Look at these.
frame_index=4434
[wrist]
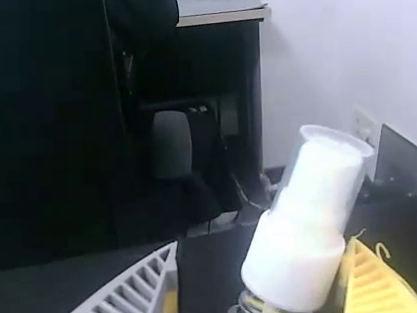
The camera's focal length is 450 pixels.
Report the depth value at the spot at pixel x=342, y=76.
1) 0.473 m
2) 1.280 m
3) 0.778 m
2
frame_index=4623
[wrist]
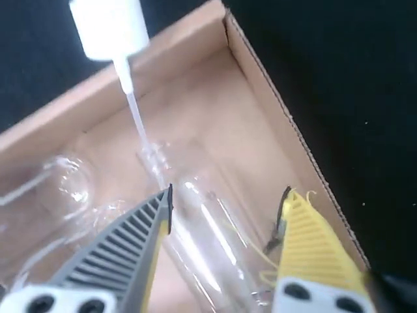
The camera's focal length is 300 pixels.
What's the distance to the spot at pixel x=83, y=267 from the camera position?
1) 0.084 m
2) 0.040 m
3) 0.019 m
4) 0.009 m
1
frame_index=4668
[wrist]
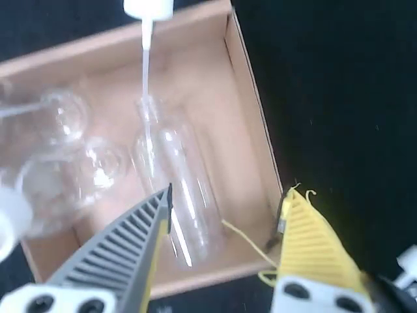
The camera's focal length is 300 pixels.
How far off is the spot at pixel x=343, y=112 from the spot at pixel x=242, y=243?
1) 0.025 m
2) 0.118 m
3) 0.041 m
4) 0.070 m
2
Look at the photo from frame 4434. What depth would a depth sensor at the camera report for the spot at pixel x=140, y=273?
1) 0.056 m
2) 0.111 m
2
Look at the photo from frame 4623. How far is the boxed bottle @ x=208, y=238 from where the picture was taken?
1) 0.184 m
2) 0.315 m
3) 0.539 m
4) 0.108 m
1
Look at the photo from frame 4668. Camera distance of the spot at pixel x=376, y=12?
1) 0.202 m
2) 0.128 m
1
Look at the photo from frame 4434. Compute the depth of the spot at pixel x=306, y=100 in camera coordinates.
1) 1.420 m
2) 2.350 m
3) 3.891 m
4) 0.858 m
1
